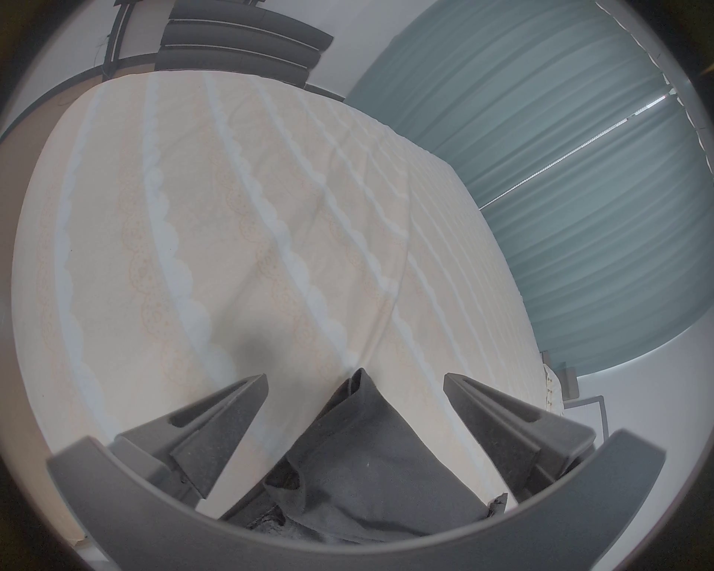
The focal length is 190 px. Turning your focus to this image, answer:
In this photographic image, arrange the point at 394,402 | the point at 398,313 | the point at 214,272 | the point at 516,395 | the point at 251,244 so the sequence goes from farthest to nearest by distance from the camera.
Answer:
the point at 516,395
the point at 398,313
the point at 394,402
the point at 251,244
the point at 214,272

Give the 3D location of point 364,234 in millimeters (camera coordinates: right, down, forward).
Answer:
(9, -56, 205)

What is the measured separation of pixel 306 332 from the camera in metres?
0.130

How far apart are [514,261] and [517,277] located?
12.9 cm

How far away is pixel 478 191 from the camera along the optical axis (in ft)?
3.723

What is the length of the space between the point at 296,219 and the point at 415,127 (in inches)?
65.58

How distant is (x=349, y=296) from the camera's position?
0.164m

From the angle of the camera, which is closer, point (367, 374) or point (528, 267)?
point (367, 374)

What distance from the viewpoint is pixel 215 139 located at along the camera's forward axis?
0.131 meters

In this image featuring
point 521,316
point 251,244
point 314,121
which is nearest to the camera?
point 251,244

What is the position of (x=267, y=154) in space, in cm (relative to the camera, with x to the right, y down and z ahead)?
(-9.1, -13.5, 16.5)

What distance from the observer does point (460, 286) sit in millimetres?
319

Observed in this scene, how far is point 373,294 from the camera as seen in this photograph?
0.592 feet

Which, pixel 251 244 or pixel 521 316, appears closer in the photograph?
pixel 251 244

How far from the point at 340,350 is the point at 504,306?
0.616m

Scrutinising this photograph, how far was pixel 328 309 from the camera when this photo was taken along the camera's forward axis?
147 mm

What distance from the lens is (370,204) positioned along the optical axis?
23.6 centimetres

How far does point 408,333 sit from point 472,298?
0.226 meters

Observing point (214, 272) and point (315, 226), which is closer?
point (214, 272)

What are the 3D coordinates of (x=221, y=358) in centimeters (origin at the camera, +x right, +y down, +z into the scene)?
(-7.7, 4.1, 9.2)

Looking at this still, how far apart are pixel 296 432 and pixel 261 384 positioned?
4.4 centimetres

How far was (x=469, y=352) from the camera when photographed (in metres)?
0.265

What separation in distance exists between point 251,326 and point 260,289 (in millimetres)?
26
